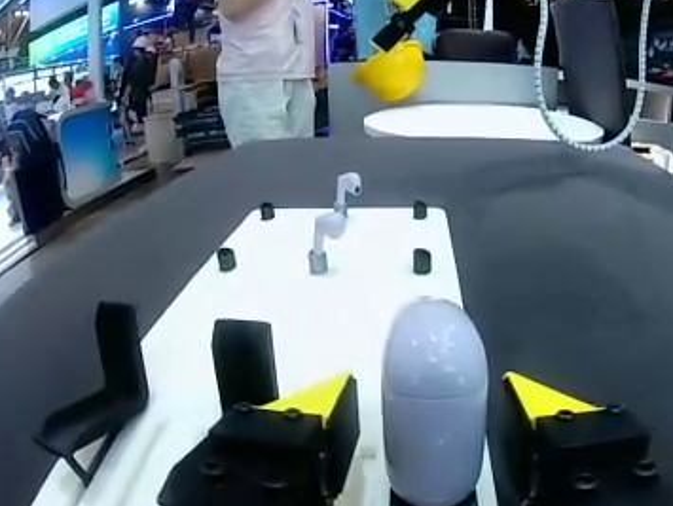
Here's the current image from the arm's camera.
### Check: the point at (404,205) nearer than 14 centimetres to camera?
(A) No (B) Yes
A

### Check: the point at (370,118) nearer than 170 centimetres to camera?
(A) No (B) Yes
B

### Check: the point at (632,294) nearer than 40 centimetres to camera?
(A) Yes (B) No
A

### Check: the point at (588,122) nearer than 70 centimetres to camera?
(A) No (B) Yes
A

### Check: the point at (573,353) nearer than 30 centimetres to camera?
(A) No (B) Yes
B

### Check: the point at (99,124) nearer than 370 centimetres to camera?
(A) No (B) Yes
B

